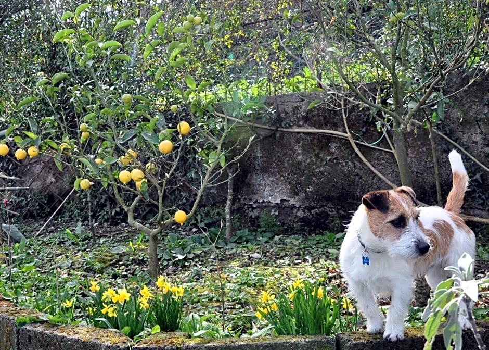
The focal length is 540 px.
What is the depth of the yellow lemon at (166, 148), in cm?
401.2
